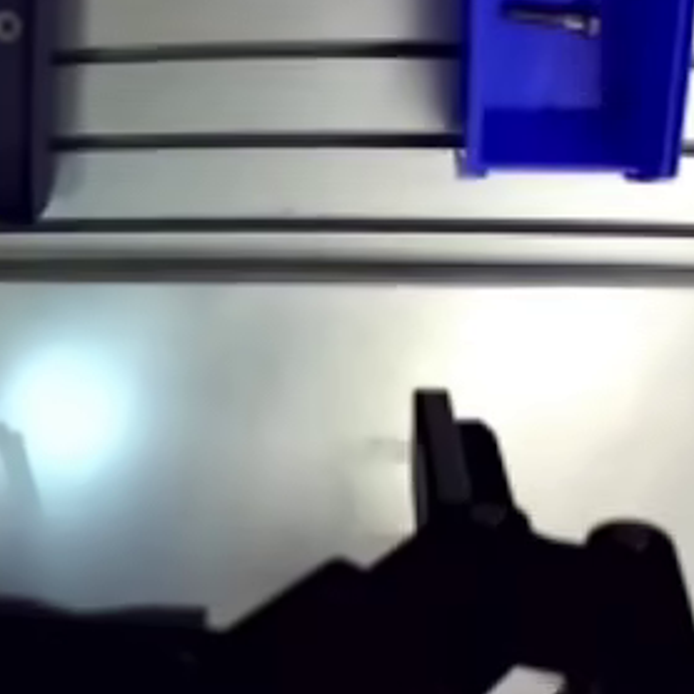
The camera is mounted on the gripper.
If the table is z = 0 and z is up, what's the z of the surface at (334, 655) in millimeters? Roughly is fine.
419 mm

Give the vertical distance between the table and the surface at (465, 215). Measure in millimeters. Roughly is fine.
0 mm

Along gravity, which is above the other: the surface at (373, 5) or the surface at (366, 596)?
the surface at (366, 596)

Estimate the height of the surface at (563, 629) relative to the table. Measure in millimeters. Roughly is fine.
397 mm

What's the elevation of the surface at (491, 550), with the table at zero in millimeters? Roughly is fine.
395 mm

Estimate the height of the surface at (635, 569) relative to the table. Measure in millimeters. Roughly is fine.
399 mm

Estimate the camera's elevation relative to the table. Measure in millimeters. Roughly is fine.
483 mm

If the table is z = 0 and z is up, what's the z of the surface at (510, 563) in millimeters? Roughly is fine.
395 mm

